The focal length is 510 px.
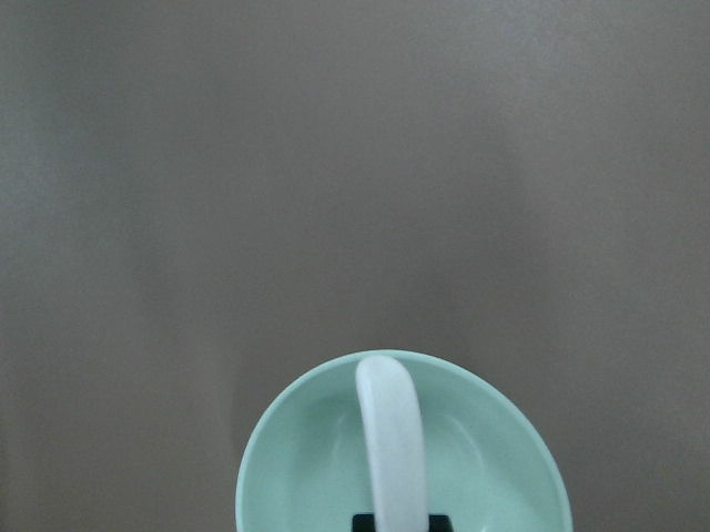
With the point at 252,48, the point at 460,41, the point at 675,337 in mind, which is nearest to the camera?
the point at 675,337

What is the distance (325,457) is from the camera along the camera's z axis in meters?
0.248

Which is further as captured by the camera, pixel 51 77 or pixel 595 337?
pixel 51 77

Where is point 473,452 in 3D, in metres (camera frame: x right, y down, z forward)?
(0.054, 0.087, 0.236)

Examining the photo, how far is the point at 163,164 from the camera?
0.983ft

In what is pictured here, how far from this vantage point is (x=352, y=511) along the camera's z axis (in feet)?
0.816

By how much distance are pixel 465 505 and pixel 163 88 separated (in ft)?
0.918

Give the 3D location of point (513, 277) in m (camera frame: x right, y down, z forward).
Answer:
(0.077, 0.007, 0.251)

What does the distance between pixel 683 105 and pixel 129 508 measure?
1.167 feet

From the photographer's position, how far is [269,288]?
280 millimetres

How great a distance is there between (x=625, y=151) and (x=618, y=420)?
0.414 ft

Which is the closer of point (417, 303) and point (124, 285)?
point (417, 303)

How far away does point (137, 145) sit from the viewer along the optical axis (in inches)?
11.99

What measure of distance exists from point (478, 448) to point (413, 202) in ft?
0.403

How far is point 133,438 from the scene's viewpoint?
291 mm

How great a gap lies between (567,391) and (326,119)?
0.185 metres

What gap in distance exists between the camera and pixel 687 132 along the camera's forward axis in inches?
9.36

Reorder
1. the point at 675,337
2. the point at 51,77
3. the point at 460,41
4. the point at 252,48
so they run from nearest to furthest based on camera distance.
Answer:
the point at 675,337
the point at 460,41
the point at 252,48
the point at 51,77

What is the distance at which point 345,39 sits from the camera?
0.280 meters

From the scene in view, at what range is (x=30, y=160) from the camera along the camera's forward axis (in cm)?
32.2

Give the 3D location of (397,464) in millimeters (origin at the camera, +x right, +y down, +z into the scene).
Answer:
(11, 54, 138)

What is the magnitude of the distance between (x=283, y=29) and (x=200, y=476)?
0.252m
